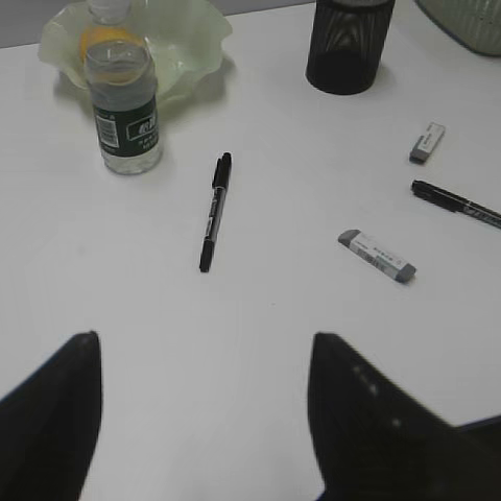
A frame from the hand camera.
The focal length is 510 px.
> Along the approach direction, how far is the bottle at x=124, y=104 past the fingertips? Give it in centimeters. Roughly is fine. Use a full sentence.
Moving straight along its axis, the tool tip reaches the level of the bottle at x=124, y=104 after 35 cm.
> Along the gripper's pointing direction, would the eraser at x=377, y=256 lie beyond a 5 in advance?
yes
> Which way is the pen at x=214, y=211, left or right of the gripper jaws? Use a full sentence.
Relative to the end effector, the pen at x=214, y=211 falls on the right.
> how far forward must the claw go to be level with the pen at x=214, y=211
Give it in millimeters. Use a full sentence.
Moving straight along its axis, the tool tip reaches the level of the pen at x=214, y=211 after 333 mm.
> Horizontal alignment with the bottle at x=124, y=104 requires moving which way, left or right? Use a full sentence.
To center on the bottle at x=124, y=104, the arm must translate left.
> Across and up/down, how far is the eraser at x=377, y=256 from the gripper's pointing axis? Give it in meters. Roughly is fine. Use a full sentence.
The alignment correction needed for the eraser at x=377, y=256 in the gripper frame is 0.14 m to the right and 0.09 m down.
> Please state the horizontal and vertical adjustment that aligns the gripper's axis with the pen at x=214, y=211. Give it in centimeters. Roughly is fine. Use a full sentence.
To center the pen at x=214, y=211 on the tool axis, the gripper moves 1 cm to the right and 7 cm down.
